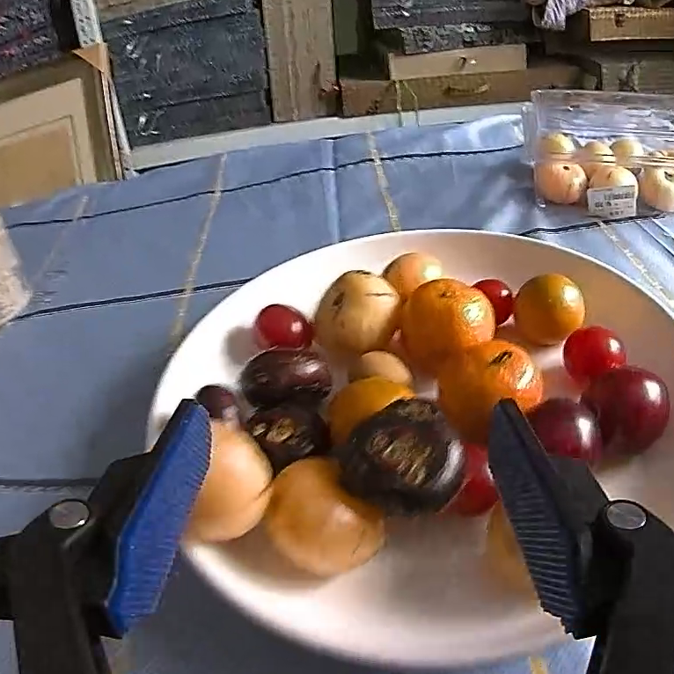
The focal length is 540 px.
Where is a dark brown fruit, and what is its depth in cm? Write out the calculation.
Location: (276, 376)
Edges: (240, 377), (332, 379)
Size in the image = √((332 - 240)² + (379 - 377)²) = 92 px
Physical size ≈ 4.1 cm
Depth = focal length · physical size / size in the image = 540 · 4.1 / 92 = 24.1 cm
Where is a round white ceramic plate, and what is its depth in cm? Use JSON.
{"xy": [423, 606], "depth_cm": 16.6}
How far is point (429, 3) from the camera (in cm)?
117.1
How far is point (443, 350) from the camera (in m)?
0.251
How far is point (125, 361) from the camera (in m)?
0.317
